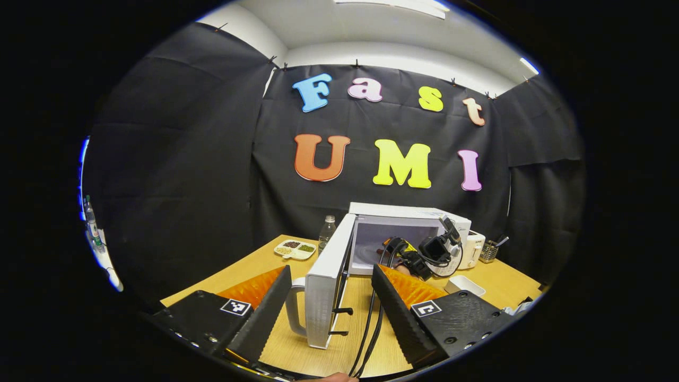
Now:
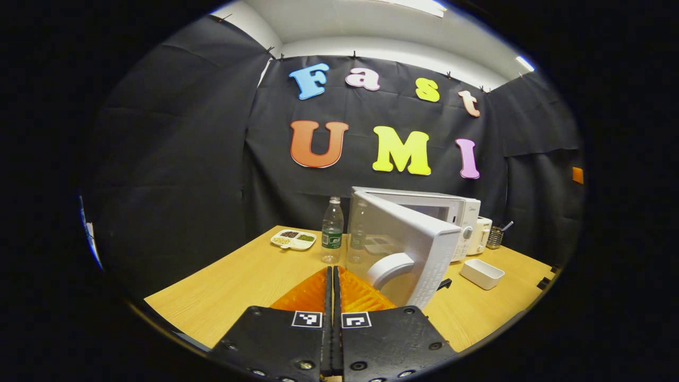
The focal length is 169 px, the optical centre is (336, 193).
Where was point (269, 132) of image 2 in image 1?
[274, 146]
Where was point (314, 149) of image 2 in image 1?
[317, 163]
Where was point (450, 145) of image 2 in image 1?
[452, 156]
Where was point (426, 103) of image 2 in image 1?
[429, 113]
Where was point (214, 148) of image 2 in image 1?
[222, 163]
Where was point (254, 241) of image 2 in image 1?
[259, 250]
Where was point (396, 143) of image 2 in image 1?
[397, 156]
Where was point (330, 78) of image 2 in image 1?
[332, 89]
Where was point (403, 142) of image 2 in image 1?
[404, 155]
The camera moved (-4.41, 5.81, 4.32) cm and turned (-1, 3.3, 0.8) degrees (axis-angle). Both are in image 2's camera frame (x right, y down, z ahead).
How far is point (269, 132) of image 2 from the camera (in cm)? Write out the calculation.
Match in image 1: (274, 146)
Lens distortion: too large to triangulate
Estimated depth ≈ 80.2 cm
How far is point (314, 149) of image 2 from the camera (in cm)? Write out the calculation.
Match in image 1: (317, 163)
Lens distortion: too large to triangulate
Estimated depth ≈ 84.4 cm
